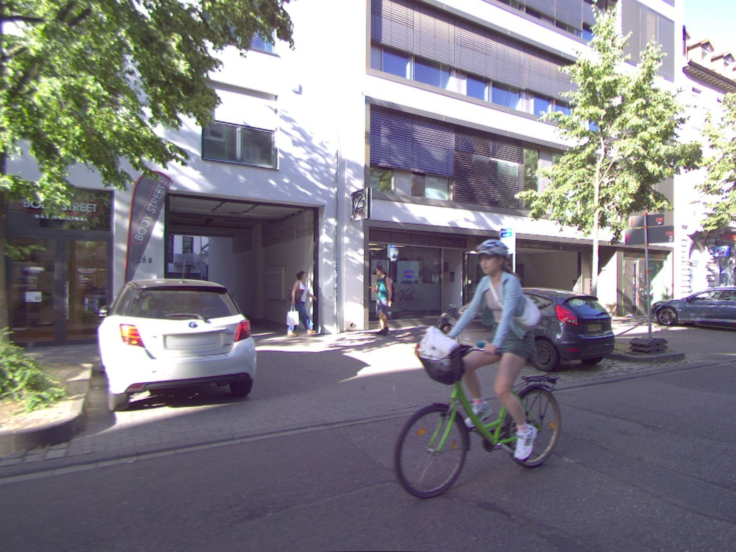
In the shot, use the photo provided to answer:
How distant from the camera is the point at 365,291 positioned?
13438mm

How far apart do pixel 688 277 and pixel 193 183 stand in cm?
2537

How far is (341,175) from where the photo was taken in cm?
1319

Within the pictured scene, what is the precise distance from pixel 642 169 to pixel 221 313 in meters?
10.2

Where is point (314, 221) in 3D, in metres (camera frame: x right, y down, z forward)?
(-1.55, -1.54, 13.23)

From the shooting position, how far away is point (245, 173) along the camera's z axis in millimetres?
11909

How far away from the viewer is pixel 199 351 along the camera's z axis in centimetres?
549

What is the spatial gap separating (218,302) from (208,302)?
13 cm

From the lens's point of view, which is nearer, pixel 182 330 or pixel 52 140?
pixel 182 330

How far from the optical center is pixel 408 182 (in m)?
14.6

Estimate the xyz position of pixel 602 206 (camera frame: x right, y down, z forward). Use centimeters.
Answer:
(607, -173, 1159)

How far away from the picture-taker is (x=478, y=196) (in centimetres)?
1603

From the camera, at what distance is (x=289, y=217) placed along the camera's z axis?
15390 mm

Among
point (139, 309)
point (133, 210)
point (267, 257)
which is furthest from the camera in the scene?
point (267, 257)

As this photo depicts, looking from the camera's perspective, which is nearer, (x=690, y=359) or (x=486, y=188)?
(x=690, y=359)

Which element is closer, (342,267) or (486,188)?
(342,267)

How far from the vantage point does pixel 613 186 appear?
38.6ft

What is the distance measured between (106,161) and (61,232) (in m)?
4.91

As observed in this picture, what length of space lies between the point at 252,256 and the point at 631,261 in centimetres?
1689

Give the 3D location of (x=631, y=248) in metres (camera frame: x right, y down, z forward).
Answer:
(12.16, -1.22, 20.57)

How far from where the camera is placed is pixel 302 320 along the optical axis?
12445 millimetres

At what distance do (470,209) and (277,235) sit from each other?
6.97 metres

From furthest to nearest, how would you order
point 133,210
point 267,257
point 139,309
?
1. point 267,257
2. point 133,210
3. point 139,309
